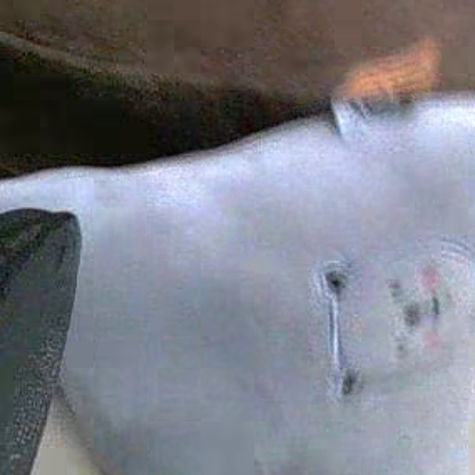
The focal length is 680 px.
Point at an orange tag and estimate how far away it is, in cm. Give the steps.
Pixel: (408, 72)
Opposite edges: (343, 98), (439, 59)
Size in the image = sqrt((439 - 343)^2 + (98 - 59)^2) = 104 px
Physical size ≈ 5.7 cm
Distance = focal length * physical size / size in the image = 680 * 5.7 / 104 = 37.3 cm
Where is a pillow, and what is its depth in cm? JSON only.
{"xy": [293, 288], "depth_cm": 30.7}
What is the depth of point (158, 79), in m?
0.367
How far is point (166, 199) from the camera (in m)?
0.323
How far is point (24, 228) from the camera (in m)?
0.088
